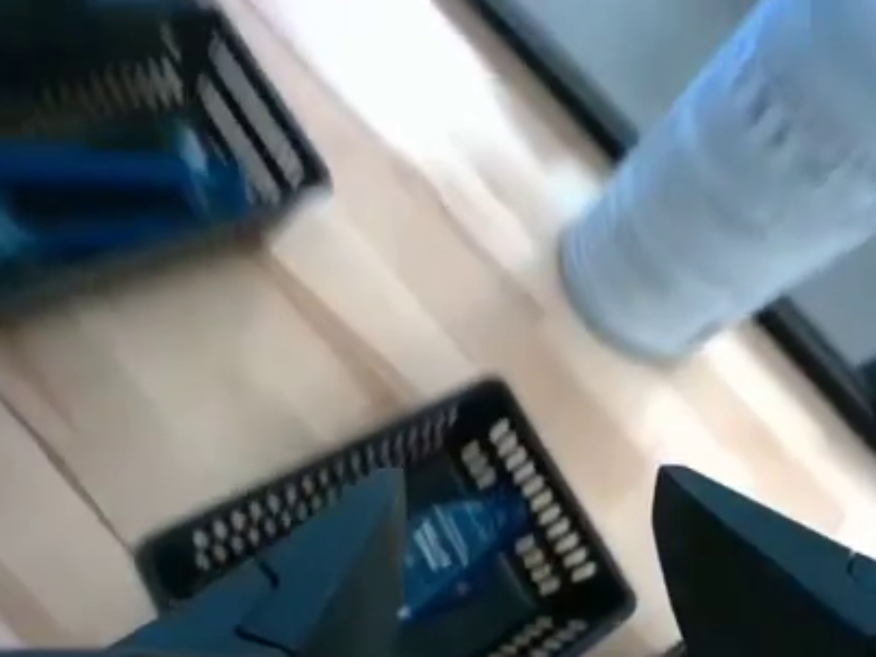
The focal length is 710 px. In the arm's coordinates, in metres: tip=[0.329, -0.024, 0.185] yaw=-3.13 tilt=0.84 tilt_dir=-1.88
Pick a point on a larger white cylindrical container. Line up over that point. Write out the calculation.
Larger white cylindrical container: pixel (805, 152)
Going straight down, the gripper lands at: (338, 634)
Error right in the image ≈ 0.140 m
Error up in the image ≈ 0.165 m
Image right, in the arm's axes = (cos(yaw), sin(yaw)) = (cos(-3.13), sin(-3.13)) = (-1.000, -0.012)
Image up, in the arm's axes = (-sin(yaw), cos(yaw)) = (0.012, -1.000)
Move = error right · image right + error up · image up = 0.140 · (-1.000, -0.012) + 0.165 · (0.012, -1.000) = (-0.138, -0.167) m
Goal = tip + move = (0.329, -0.024) + (-0.138, -0.167) = (0.191, -0.191) m
Distance to move = √((-0.138)² + (-0.167)²) = 0.217 m
Lined up to begin with (within 0.02 m)? 0.217 ≥ 0.02, so no
